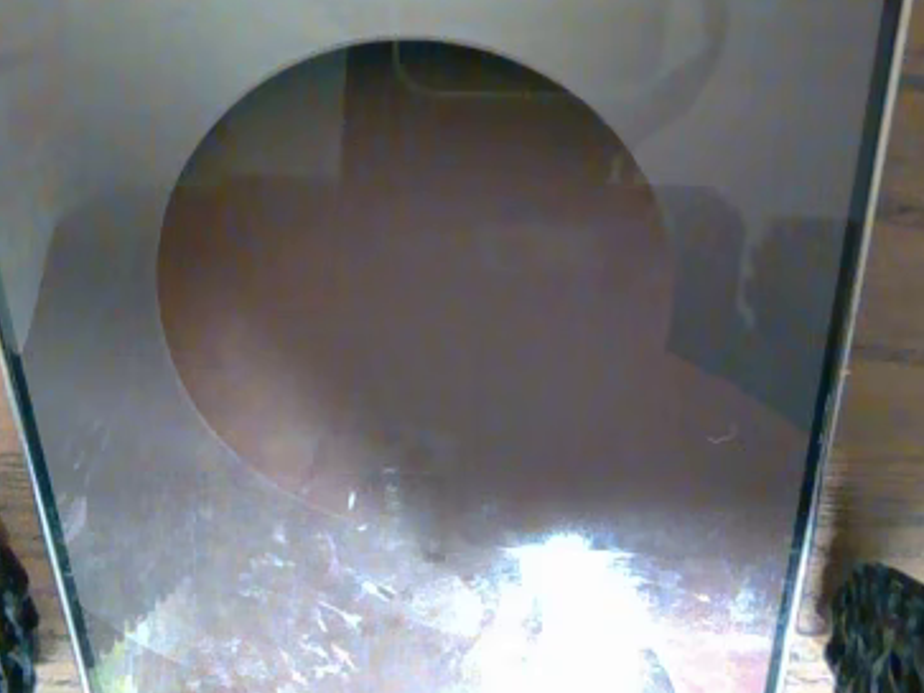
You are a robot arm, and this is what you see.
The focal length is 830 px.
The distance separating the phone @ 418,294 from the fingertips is 4.0 centimetres.
